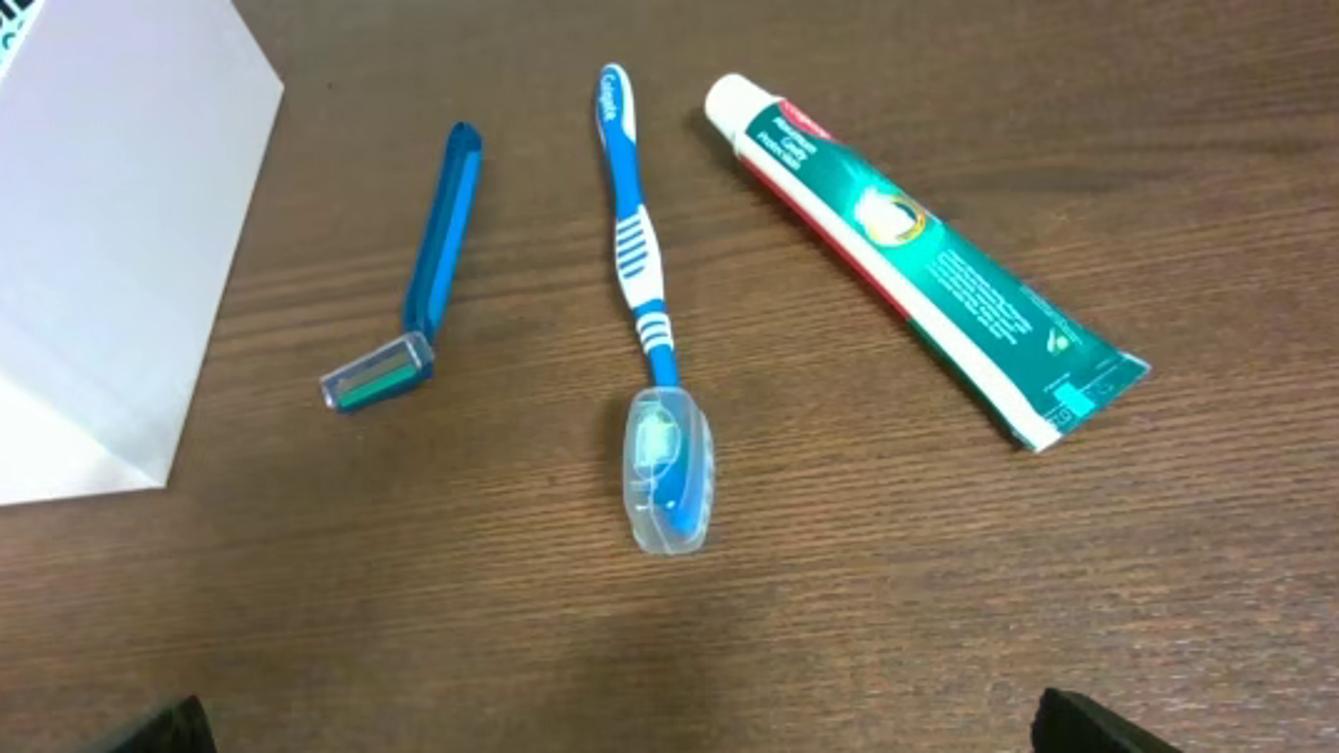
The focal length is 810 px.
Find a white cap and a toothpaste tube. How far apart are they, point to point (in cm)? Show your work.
White cap: at (736, 100), depth ≈ 24.3 cm
Toothpaste tube: at (1046, 372), depth ≈ 19.1 cm
Offset across the image ≈ 10.8 cm
Depth offset = 24.3 − 19.1 = 5.2 cm
Total distance = √(offset across the image² + depth offset²) = √(10.8² + 5.2²) = 12.0 cm
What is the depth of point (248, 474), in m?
0.239
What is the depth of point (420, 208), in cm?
28.3
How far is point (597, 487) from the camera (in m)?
0.212
